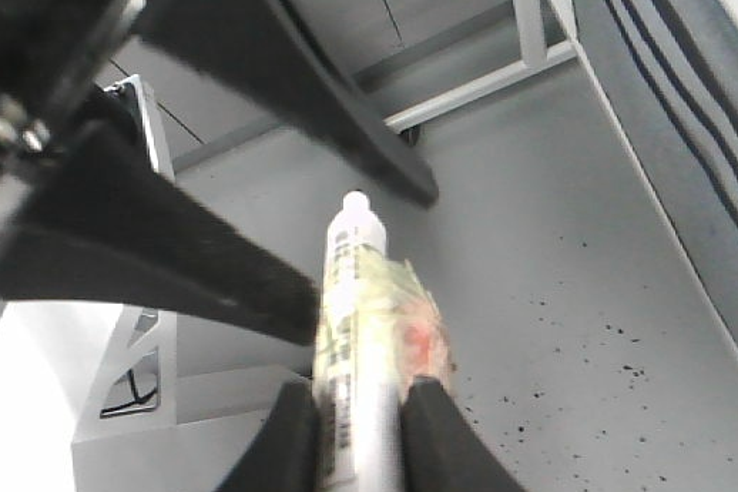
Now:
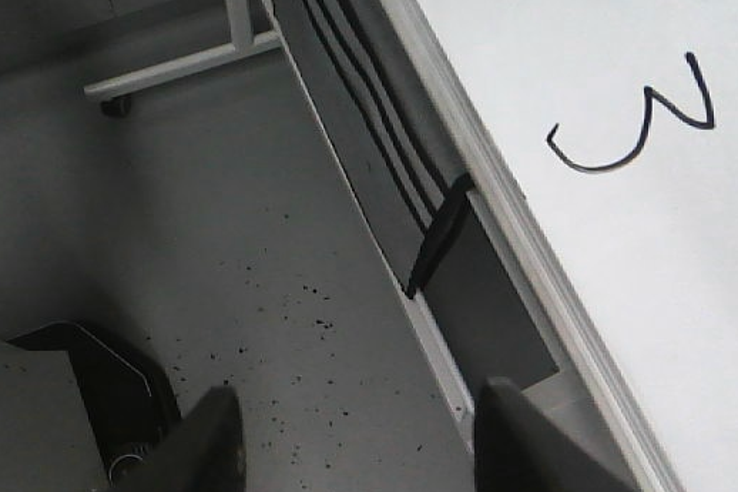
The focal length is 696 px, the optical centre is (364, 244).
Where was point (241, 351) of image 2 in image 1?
[537, 396]
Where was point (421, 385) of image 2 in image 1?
out of view
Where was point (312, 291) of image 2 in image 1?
[618, 332]
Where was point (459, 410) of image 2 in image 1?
out of view
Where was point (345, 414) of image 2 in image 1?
[662, 479]
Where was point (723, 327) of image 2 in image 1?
out of view
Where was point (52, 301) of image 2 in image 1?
hidden
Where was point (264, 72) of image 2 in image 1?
[556, 85]
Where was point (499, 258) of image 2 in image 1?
out of view
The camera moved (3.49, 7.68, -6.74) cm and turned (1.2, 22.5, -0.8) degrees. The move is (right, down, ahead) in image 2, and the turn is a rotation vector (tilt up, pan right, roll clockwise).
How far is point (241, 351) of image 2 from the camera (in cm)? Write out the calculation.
In image 1: (537, 396)
Lens distortion: small
Without the rotation = (537, 396) rotated by (-1.2, -22.5, 0.8) degrees = (257, 409)
Disparity in y = 409 - 351 = 58 px
Pixels from centre = 409 - 244 = 165 px
Depth = (focal length · move down - pixels from centre · move ahead) / disparity = (696 · 7.68 - 165 · (-6.74)) / 58 = (5345.28 - (-1112.1)) / 58 = 6457.38 / 58 = 111.3 cm
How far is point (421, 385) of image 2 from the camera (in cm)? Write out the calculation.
In image 1: out of view, so can't triangulate
Depth by eye ≈ 112.7 cm
